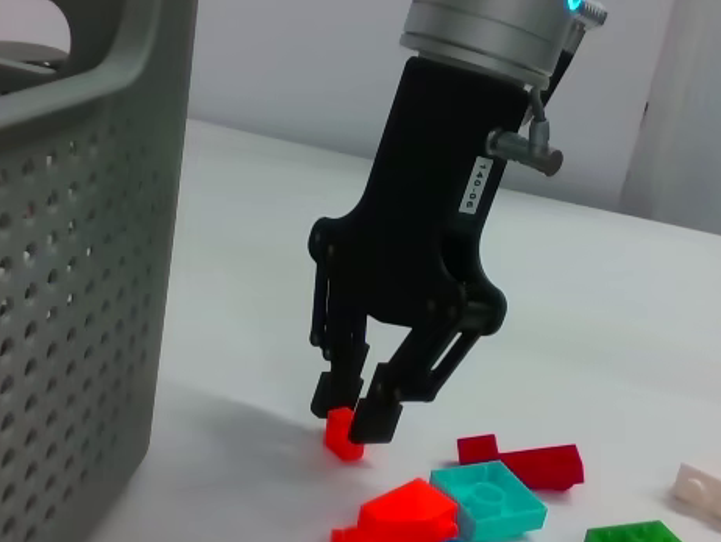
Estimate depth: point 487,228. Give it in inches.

roughly 26.8 inches

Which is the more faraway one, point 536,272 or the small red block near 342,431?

point 536,272

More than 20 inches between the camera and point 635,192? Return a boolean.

true

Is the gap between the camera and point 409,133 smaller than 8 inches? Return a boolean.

false

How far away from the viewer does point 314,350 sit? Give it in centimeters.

roughly 46.4 centimeters

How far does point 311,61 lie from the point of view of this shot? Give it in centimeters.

roughly 81.6 centimeters

